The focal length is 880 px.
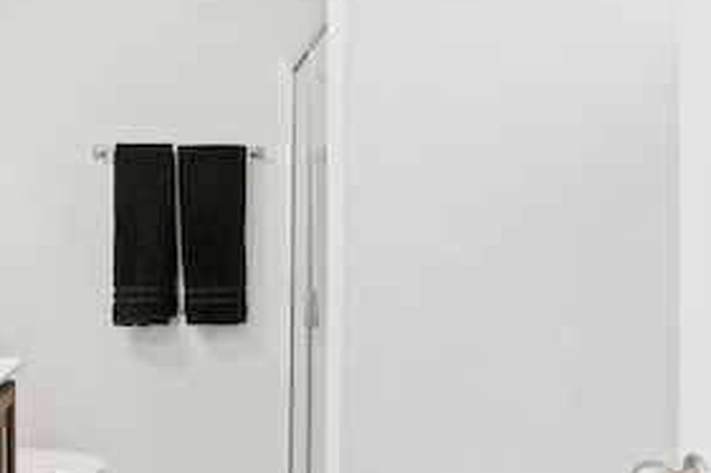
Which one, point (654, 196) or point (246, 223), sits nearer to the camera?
point (654, 196)

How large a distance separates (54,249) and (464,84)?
1818 millimetres

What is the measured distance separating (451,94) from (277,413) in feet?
5.68

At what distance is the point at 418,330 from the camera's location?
1.91m

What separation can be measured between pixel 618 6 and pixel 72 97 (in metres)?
1.93

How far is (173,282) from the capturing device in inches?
123

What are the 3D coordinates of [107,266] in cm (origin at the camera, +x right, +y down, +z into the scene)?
(-92, 11, 315)

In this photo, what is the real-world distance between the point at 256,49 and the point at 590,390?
181 cm

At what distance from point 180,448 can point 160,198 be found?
936mm

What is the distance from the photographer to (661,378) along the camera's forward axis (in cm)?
203

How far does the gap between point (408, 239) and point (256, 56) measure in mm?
1564

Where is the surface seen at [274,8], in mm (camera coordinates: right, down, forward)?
(-307, -842, 3246)

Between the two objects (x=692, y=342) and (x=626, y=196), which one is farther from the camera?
(x=626, y=196)

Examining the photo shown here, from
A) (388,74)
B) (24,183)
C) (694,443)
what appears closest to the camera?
(694,443)

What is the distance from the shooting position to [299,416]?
3.00 metres

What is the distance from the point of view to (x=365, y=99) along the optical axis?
73.3 inches

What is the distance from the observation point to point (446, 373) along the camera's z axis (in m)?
1.92

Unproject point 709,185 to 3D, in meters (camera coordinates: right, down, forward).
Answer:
(0.29, -0.04, 0.82)

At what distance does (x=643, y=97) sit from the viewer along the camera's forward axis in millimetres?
2005

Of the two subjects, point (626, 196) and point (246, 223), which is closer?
point (626, 196)

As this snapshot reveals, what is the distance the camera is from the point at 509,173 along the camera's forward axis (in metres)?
1.94

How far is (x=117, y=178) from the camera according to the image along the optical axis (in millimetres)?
3072

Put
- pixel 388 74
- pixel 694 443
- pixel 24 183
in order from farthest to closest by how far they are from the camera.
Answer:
pixel 24 183, pixel 388 74, pixel 694 443
